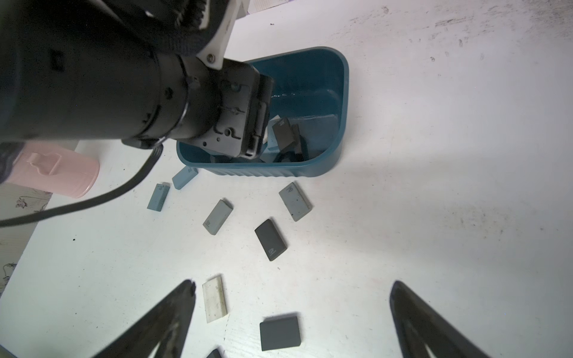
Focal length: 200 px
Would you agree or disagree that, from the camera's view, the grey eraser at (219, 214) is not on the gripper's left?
disagree
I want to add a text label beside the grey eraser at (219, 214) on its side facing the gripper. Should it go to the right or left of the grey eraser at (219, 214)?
right
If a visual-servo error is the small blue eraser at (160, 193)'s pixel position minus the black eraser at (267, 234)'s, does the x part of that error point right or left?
left
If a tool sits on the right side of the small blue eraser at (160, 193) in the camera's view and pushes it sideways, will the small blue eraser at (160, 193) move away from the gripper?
yes
